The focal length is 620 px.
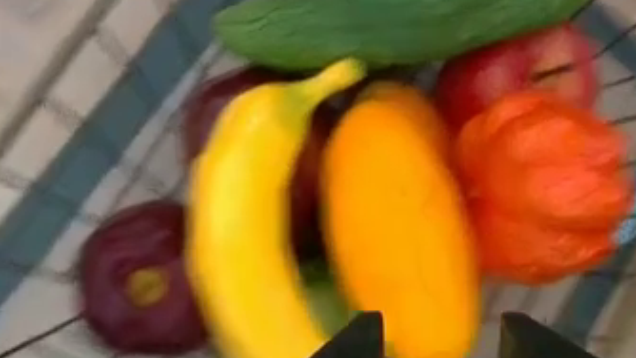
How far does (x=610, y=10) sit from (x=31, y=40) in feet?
1.088

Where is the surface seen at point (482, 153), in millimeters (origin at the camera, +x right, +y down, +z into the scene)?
(64, -10, 237)

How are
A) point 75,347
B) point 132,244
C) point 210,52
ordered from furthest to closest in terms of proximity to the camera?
point 210,52 > point 75,347 > point 132,244

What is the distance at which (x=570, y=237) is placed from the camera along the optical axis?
0.221 m

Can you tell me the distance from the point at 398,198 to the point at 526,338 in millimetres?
141

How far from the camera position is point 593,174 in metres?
0.216

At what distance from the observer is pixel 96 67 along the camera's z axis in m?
0.333

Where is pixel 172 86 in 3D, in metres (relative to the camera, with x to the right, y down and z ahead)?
(-0.075, -0.047, 0.337)

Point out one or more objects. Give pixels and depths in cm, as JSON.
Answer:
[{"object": "cucumber", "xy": [408, 2], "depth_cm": 25.5}, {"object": "banana", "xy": [248, 246], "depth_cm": 22.0}]

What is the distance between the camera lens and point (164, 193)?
1.072ft

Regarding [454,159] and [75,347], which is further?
[75,347]

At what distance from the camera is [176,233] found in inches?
9.76

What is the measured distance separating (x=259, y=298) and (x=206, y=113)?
9.1 cm

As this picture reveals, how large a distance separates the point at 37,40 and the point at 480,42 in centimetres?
22.1

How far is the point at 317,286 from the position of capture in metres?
0.259

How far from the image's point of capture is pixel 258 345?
216 mm

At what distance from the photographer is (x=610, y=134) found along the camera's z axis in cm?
22.4

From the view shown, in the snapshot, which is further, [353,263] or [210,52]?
[210,52]
